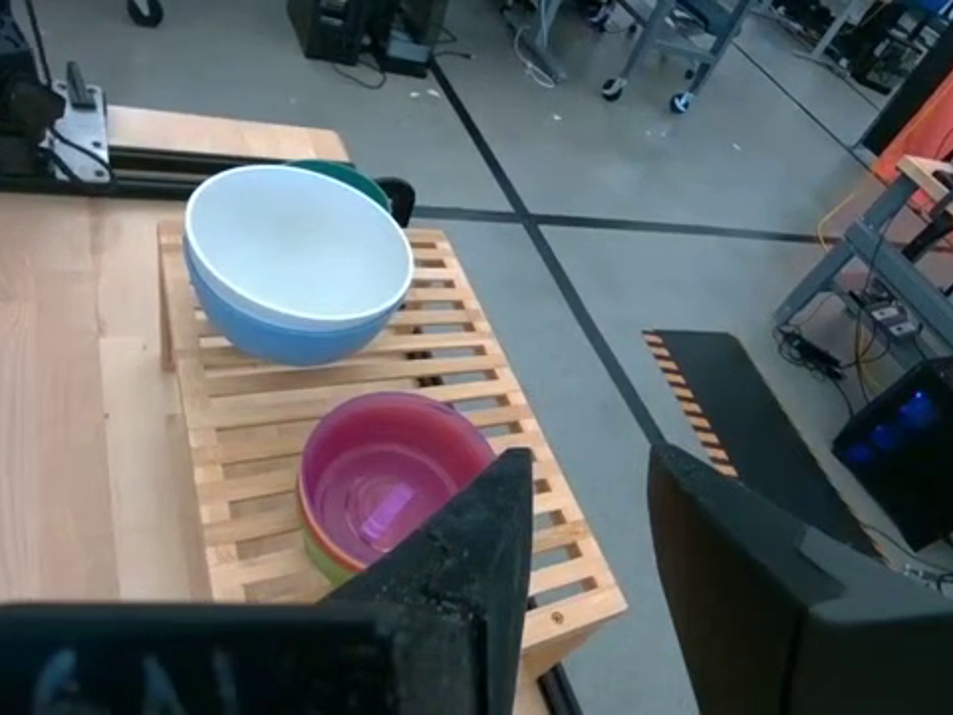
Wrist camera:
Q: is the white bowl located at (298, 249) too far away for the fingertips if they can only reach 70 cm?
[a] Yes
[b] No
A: b
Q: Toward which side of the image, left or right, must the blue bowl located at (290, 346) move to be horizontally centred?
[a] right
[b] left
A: a
